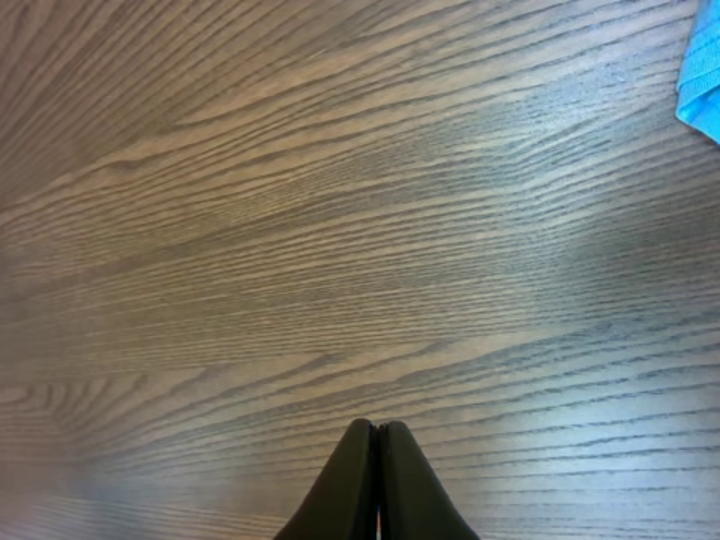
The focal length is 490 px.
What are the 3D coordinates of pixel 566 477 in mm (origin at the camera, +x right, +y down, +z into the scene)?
(107, 108, 248)

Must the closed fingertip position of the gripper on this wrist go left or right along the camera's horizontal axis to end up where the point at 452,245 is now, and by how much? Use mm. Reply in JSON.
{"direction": "right", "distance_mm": 44}

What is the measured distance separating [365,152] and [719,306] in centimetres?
17.7

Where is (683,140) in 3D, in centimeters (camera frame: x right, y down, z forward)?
(13.1, -5.2, 19.0)

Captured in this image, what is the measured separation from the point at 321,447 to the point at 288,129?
203 millimetres

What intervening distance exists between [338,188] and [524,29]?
0.120m

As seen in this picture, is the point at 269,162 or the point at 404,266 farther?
the point at 269,162

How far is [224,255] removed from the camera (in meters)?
0.321

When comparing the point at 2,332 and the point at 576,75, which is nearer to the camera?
the point at 576,75

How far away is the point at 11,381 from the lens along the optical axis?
498 millimetres

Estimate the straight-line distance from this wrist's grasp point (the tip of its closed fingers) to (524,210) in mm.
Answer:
163

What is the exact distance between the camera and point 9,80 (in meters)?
0.382

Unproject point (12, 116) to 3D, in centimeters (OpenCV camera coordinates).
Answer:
(-27.4, -12.2, 39.0)

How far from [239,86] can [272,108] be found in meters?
0.026

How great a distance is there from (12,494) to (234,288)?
0.458 m

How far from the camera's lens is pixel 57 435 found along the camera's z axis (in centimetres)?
48.0

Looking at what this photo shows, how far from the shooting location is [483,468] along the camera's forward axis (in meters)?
0.270

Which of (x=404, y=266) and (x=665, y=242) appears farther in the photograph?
(x=404, y=266)

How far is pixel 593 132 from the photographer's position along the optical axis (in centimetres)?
20.5

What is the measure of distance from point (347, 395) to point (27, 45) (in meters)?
0.343

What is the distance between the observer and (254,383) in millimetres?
337

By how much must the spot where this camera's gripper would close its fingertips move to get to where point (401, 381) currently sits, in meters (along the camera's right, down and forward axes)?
(0.021, 0.030, 0.186)

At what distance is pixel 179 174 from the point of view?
0.322 m

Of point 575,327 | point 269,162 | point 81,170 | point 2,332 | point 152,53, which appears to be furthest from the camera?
point 2,332

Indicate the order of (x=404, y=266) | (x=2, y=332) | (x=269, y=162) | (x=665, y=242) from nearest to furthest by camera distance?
(x=665, y=242), (x=404, y=266), (x=269, y=162), (x=2, y=332)

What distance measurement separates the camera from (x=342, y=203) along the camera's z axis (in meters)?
0.270

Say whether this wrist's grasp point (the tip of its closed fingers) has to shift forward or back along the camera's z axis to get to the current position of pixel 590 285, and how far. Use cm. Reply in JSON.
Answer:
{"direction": "forward", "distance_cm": 12.5}
